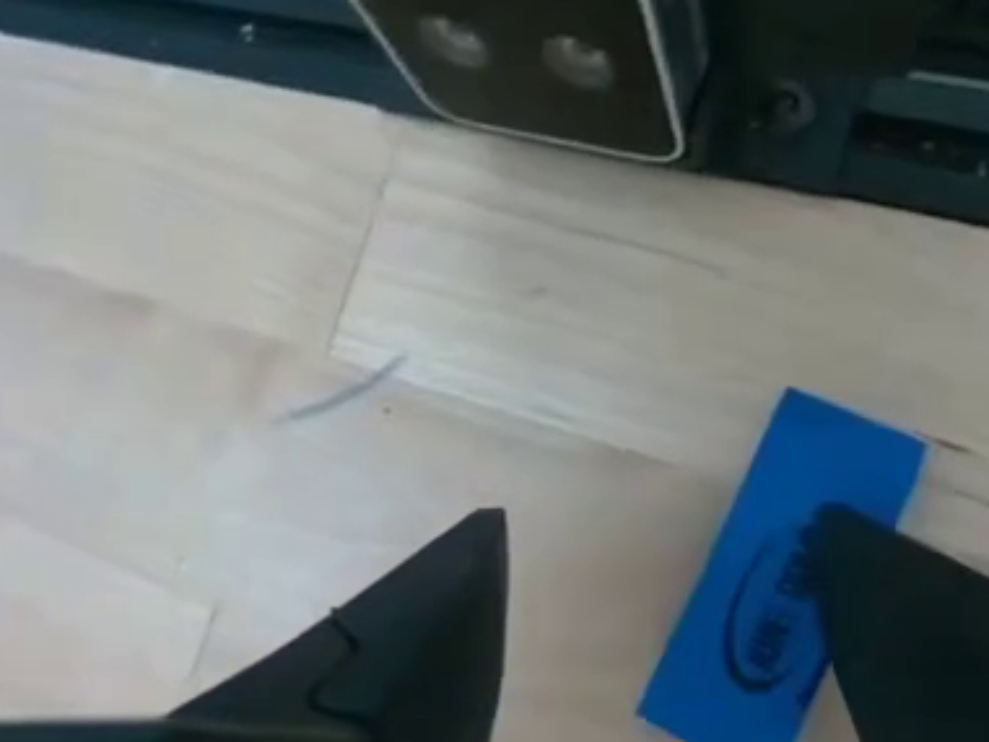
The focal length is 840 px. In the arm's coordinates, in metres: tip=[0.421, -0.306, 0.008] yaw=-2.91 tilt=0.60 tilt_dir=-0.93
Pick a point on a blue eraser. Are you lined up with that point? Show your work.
Blue eraser: at (785, 587)
Where the gripper would land if lowered straight down: (681, 553)
Offset right in the image ~ 0.014 m
Offset up in the image ~ -0.004 m
Image right, in the arm's axes = (cos(yaw), sin(yaw)) = (cos(-2.91), sin(-2.91)) = (-0.973, -0.230)
Image up, in the arm's axes = (-sin(yaw), cos(yaw)) = (0.230, -0.973)
Move = offset right * image right + offset up * image up = 0.014 * (-0.973, -0.230) + (-0.004) * (0.230, -0.973) = (-0.015, 0.001) m
New position = tip + move = (0.421, -0.306) + (-0.015, 0.001) = (0.406, -0.305) m
Distance to move = sqrt((-0.015)**2 + 0.001**2) = 0.015 m
Lined up (within 0.02 m)? 0.015 < 0.02, so yes
